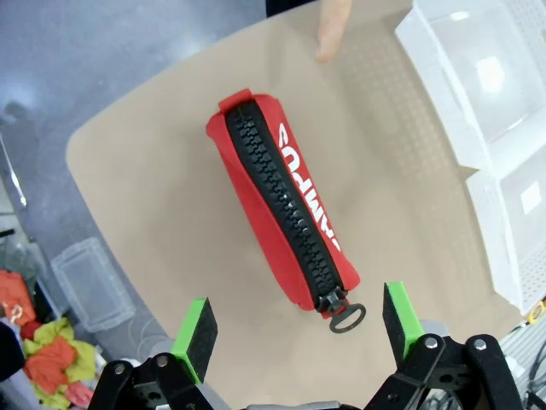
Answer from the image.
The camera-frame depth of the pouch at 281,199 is 226 mm.
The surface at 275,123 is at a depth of 236 mm.
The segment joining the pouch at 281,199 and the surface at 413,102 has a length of 230 mm.
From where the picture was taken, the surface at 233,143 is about 231 mm away.
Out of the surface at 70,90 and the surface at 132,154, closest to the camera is the surface at 132,154.
